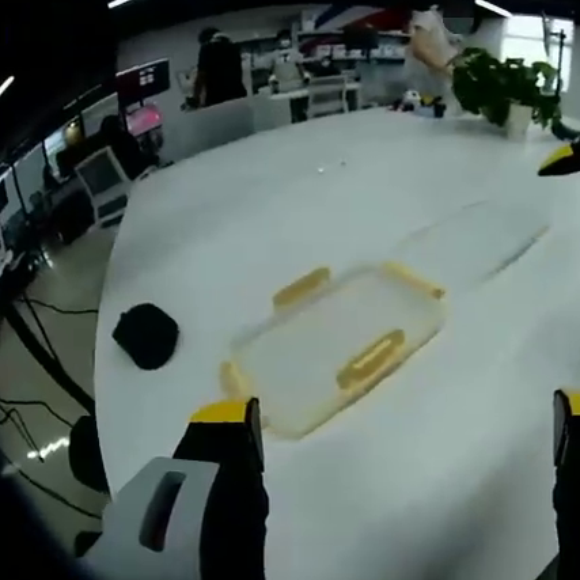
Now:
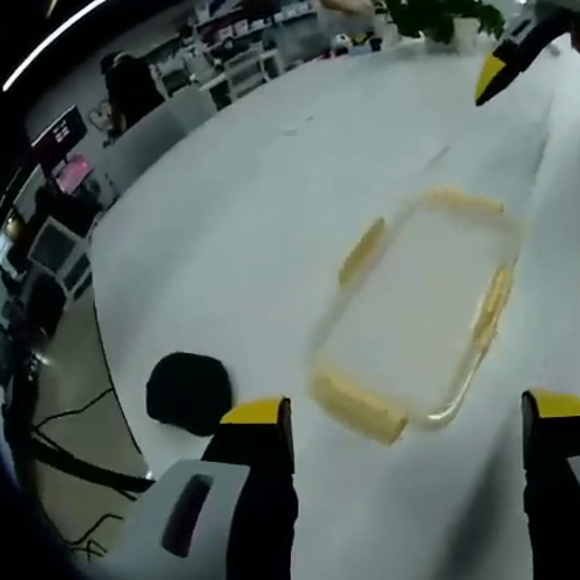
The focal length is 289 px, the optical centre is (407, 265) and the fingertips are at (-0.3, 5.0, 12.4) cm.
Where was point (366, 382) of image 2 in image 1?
[258, 383]
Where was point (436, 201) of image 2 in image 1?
[387, 271]
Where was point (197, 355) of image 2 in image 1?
[163, 312]
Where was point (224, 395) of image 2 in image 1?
[169, 348]
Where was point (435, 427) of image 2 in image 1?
[287, 437]
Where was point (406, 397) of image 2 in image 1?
[279, 406]
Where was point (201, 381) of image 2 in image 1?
[158, 331]
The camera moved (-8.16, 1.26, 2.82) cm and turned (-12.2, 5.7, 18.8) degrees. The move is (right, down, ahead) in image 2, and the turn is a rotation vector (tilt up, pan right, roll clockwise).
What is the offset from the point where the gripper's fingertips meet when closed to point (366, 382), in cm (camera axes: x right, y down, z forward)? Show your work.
Same point in image 1: (258, 383)
Lens distortion: too large to triangulate
Estimated depth ≈ 17.5 cm
Right of the camera ≈ -2.6 cm
Down from the camera ≈ 7.6 cm
Offset = (right, down, depth) − fingertips = (-2.6, 7.6, 17.5) − (-0.3, 5.0, 12.4) = (-2.3, 2.6, 5.1) cm
Would closing now pinch that exact spot? no
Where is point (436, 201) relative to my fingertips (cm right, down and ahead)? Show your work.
Same point in image 1: (387, 271)
Lens distortion: small
With the camera's turn undone = (387, 271) rotated by (12.2, -5.7, -18.8) degrees = (351, 221)
Shift in x = 351 − 436 = -85 px
Pixels from centre = 351 − 407 = -56 px
Depth = (focal length × move right − pixels from centre × move ahead) / shift = (289 × (-8.16) − (-56) × 2.82) / (-85) = (-2358.24 − (-157.92)) / (-85) = -2200.32 / (-85) = 25.9 cm
Right of the camera = (x − centre x) × depth / focal length = (436 − 407) × 25.9 / 289 = 2.6 cm
Down from the camera = (y − centre y) × depth / focal length = (201 − 265) × 25.9 / 289 = -5.7 cm
Offset = (right, down, depth) − fingertips = (2.6, -5.7, 25.9) − (-0.3, 5.0, 12.4) = (2.9, -10.7, 13.5) cm
Would closing now pinch that exact spot? no
